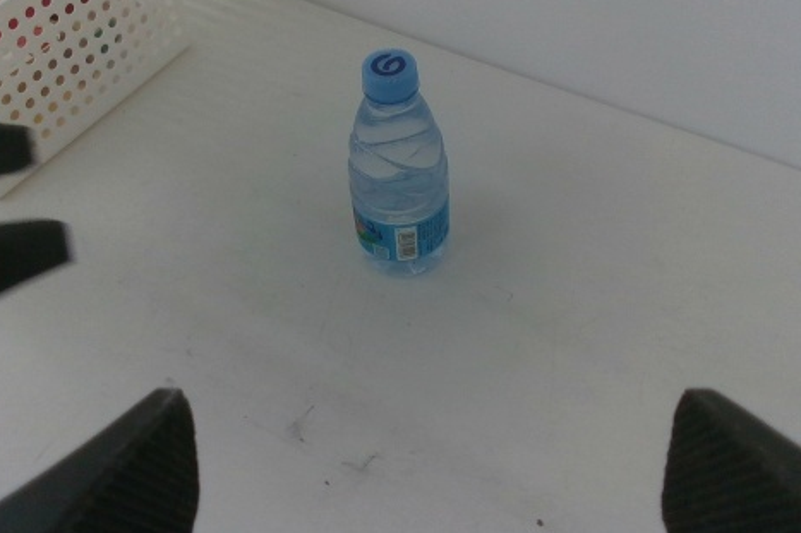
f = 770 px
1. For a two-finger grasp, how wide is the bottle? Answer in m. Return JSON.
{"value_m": 0.060}
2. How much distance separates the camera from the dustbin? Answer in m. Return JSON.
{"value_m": 0.607}
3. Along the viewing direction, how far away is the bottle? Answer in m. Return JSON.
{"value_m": 0.458}
